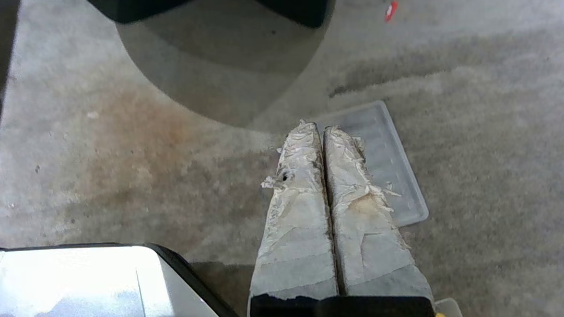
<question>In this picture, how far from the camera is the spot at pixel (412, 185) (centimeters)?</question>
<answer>67.8 cm</answer>
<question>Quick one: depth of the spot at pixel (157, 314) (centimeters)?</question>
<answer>41.4 cm</answer>
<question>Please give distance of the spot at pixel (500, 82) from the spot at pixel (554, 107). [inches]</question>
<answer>4.7 in</answer>
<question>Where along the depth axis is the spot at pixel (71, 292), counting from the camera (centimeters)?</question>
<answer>43.4 cm</answer>
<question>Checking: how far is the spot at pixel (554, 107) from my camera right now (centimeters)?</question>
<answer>70.1 cm</answer>
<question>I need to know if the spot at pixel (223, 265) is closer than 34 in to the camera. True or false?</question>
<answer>true</answer>
